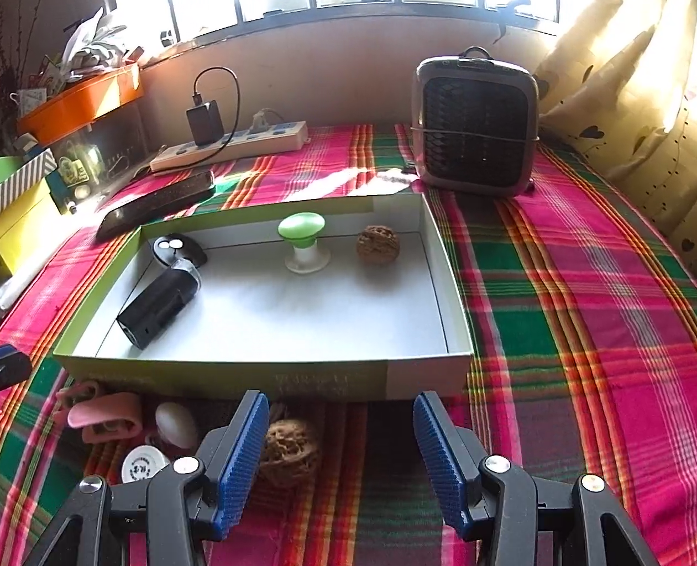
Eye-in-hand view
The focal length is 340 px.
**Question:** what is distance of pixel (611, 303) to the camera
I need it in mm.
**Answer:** About 195mm from the camera.

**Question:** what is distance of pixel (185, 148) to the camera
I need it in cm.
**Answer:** Estimated at 48.2cm.

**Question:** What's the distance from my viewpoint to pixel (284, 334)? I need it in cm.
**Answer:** I'd say 19.9cm.

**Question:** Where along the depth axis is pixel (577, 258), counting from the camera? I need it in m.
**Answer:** It's about 0.236m away.

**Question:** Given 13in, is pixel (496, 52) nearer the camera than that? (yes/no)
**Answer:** No.

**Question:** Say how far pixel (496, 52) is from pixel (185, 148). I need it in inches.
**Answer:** My estimate is 21.0in.

